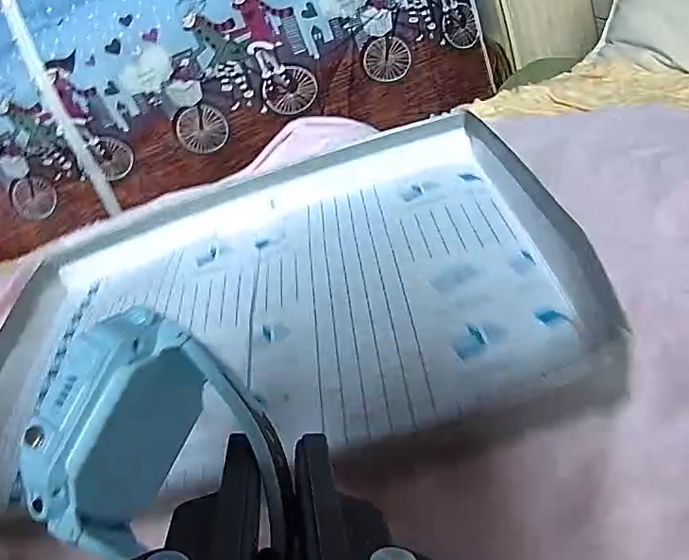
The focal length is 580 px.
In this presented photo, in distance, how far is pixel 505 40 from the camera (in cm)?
105.7

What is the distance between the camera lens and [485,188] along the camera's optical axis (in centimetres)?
36.1

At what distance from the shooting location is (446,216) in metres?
0.345

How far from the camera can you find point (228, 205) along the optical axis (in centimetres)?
41.4

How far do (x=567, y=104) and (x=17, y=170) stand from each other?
3.115ft

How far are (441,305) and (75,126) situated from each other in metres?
0.892

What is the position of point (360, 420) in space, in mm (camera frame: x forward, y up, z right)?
(246, -60, 7)

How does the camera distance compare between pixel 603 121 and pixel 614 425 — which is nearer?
pixel 614 425

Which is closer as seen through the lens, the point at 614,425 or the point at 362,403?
the point at 614,425

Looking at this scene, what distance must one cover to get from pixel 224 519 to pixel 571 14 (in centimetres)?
121.4

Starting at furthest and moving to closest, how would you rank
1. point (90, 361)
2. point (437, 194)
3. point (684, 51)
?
point (684, 51)
point (437, 194)
point (90, 361)

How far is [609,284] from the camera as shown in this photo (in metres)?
0.217

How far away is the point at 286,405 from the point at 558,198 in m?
0.200

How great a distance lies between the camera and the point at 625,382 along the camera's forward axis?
0.201m

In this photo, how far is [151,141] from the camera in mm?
987

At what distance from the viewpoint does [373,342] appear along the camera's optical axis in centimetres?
28.1

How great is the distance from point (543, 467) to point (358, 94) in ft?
2.972

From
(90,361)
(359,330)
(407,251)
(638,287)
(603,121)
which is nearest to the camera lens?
(90,361)

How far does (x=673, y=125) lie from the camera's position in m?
0.359

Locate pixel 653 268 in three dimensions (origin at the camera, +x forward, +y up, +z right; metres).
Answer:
(0.257, 0.007, 0.153)

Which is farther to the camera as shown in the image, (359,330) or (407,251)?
(407,251)

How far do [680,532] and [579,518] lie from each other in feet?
0.125

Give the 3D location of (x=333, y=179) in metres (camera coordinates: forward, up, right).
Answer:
(0.406, 0.070, -0.007)
